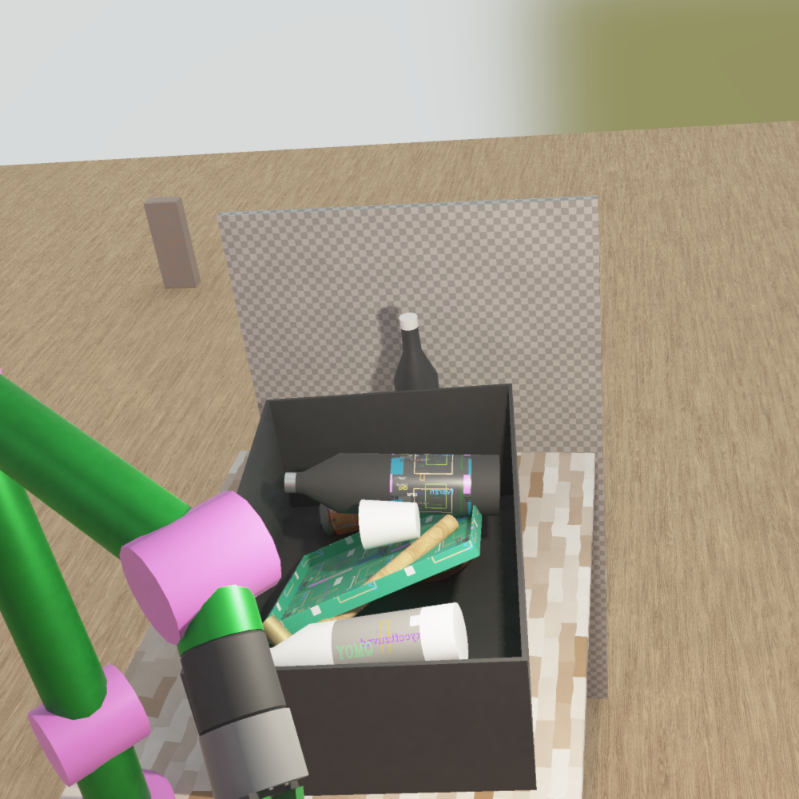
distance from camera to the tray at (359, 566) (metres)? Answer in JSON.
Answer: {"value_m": 1.56}
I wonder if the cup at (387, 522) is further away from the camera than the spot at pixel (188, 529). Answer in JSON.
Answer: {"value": true}
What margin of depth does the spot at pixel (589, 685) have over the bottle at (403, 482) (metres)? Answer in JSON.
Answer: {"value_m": 0.90}
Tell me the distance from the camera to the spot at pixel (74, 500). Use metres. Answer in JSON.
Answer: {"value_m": 0.95}
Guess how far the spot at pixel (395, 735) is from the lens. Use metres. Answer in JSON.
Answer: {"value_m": 1.27}
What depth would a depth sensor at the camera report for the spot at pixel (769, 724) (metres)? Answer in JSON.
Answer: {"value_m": 2.32}
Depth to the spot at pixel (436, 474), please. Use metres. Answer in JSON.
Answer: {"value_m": 1.51}
